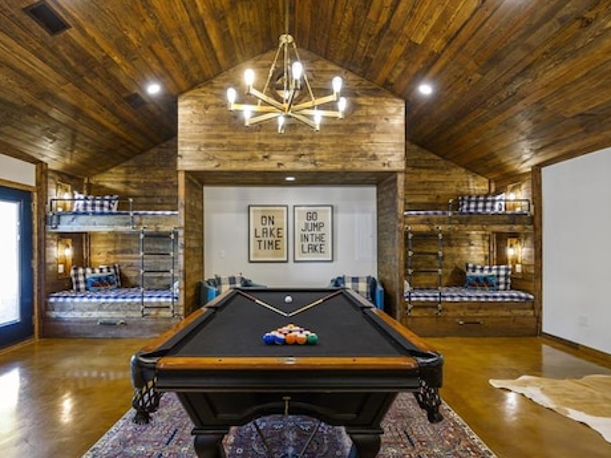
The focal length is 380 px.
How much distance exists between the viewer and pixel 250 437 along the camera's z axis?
106 inches

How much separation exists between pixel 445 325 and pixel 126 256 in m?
5.56

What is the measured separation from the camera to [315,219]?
6720 mm

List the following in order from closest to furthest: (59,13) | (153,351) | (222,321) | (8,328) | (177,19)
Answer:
(153,351)
(222,321)
(59,13)
(177,19)
(8,328)

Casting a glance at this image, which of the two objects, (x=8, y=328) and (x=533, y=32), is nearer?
(x=533, y=32)

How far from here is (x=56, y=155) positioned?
5591 millimetres

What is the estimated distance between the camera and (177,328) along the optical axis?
220 cm

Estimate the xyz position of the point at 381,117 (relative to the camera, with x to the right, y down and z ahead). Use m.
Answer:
(1.04, -1.53, 5.43)

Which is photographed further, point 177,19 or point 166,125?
point 166,125

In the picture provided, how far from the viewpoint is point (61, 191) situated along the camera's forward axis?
6.16 metres

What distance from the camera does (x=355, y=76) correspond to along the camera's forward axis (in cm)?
548

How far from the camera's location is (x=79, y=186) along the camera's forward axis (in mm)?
6646

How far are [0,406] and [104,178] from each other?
466 centimetres

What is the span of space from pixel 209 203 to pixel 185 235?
1.31 m

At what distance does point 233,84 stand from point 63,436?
4.53 m

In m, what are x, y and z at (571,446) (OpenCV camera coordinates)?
(1.86, 1.53, 2.70)

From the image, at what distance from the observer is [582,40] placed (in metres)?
3.46

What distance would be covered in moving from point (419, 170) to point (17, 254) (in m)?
6.63

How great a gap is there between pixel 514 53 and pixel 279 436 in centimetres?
409

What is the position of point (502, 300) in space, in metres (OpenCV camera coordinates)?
(3.01, 1.11, 5.97)

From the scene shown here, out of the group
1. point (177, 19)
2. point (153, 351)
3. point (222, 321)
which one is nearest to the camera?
point (153, 351)

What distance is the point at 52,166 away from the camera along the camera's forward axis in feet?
19.2
